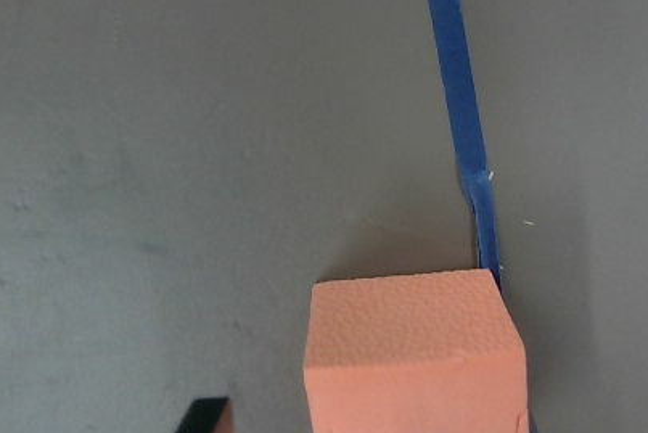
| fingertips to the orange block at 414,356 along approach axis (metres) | 0.034 |
